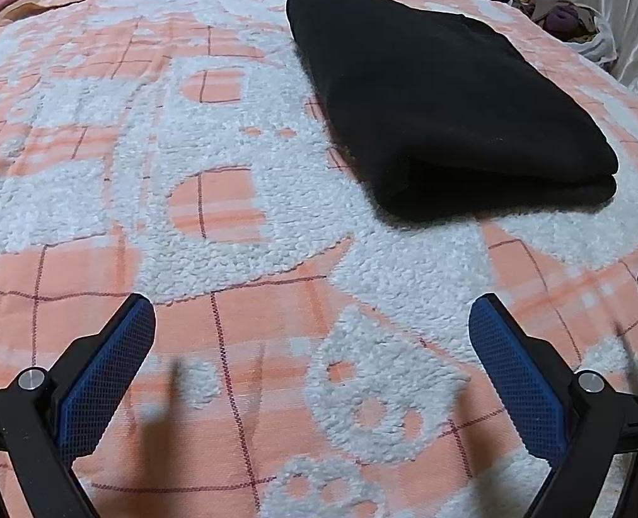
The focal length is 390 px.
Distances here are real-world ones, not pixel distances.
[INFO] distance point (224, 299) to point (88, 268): 0.06 metres
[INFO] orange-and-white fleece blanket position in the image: (197, 234)
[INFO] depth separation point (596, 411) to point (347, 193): 0.14 metres
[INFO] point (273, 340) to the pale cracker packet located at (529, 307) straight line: not in frame
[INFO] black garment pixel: (443, 101)
